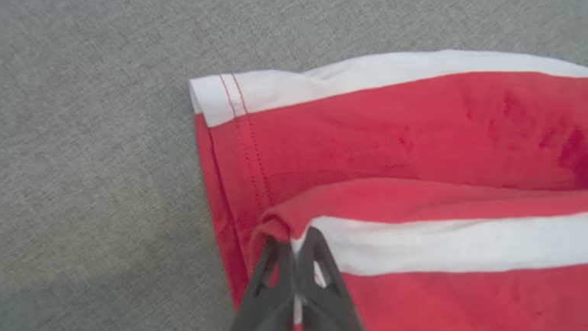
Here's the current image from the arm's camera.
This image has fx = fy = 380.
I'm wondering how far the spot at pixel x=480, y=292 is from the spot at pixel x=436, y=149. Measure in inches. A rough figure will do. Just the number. 3
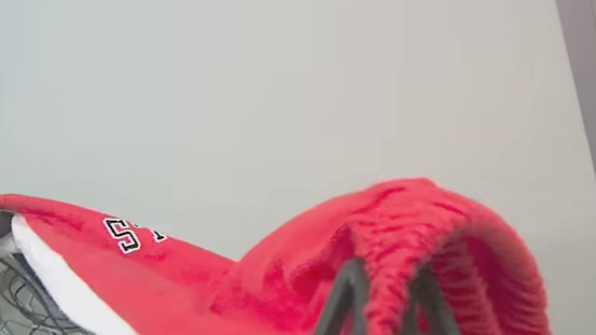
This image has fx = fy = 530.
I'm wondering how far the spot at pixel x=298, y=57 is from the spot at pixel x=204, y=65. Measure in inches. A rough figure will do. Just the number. 4
